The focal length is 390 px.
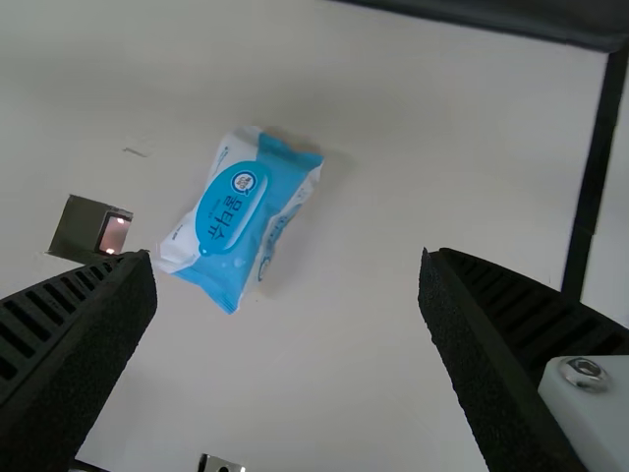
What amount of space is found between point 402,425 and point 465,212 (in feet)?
0.619

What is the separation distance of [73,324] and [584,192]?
15.24 inches

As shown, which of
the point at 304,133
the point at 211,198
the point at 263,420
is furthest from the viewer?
the point at 304,133

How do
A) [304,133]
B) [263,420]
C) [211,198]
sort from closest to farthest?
1. [211,198]
2. [263,420]
3. [304,133]

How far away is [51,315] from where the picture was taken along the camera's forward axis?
3.26 inches

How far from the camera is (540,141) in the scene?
1.129ft

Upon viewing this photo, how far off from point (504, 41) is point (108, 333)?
40.9 centimetres

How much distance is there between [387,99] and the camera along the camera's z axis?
1.186ft

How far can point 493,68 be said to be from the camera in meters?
0.357

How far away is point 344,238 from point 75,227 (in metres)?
0.258

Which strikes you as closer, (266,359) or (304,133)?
(266,359)

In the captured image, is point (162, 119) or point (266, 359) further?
point (162, 119)

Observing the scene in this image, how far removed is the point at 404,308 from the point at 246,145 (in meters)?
0.193

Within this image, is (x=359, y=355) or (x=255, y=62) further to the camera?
(x=255, y=62)

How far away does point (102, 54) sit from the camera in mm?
393

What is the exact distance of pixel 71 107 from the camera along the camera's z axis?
15.25 inches

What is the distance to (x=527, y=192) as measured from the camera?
0.339 m

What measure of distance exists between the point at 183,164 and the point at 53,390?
1.072 feet

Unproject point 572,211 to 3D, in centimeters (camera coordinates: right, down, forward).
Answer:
(22.4, -2.1, 33.3)

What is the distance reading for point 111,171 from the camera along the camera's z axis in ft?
1.226

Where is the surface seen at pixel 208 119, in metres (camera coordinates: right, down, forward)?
(-0.103, -0.112, 0.373)

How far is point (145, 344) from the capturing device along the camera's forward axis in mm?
346

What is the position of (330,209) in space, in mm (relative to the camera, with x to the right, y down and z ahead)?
(14, -23, 350)
